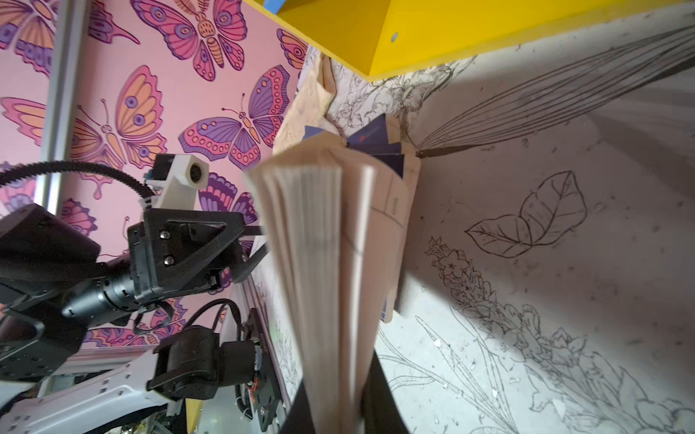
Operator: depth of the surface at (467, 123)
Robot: 0.193 metres.
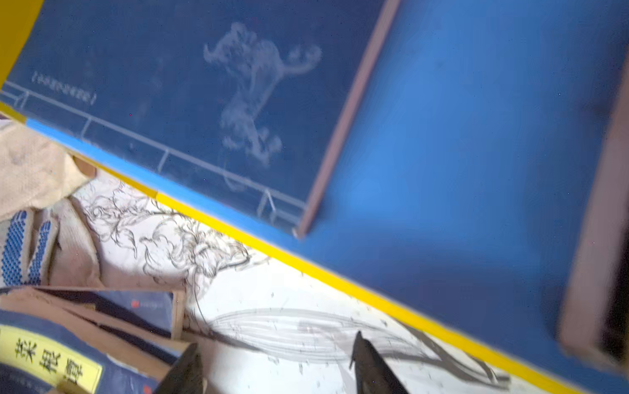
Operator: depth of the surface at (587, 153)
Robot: 0.117 metres.
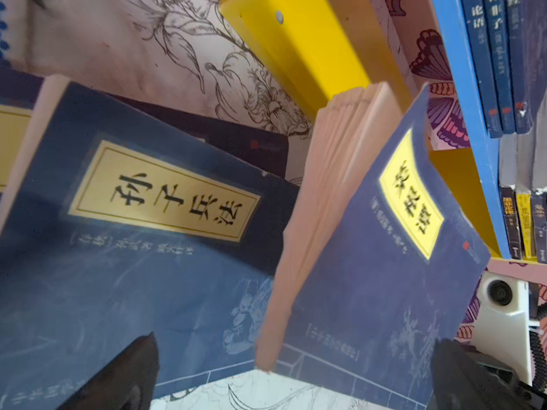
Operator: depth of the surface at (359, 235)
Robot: 0.140 metres.
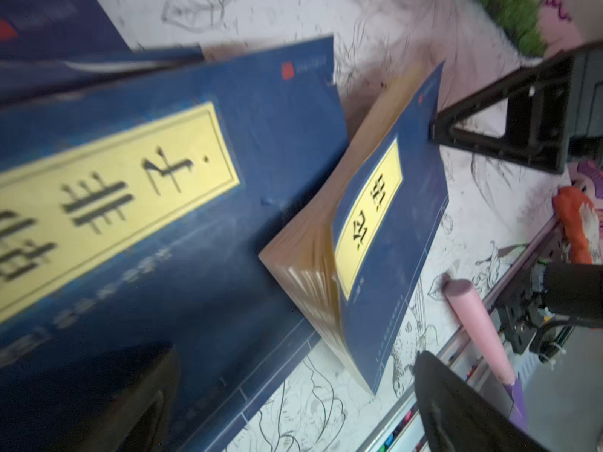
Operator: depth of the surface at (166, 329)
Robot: 0.092 metres.
